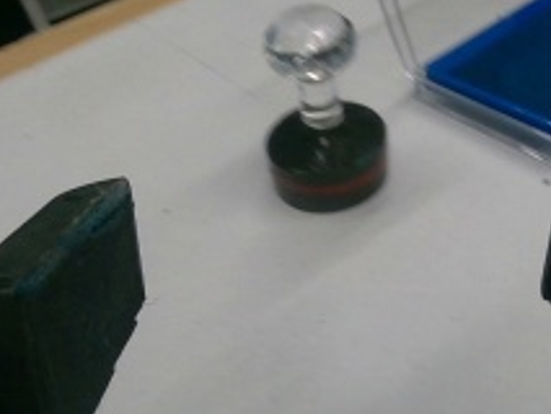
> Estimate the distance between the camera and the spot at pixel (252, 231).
22.8 cm
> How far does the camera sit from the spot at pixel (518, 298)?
18.3 cm
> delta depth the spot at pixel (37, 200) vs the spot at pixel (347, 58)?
5.7 cm
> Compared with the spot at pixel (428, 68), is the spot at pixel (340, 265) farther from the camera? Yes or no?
no
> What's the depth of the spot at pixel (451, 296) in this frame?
18.9 cm
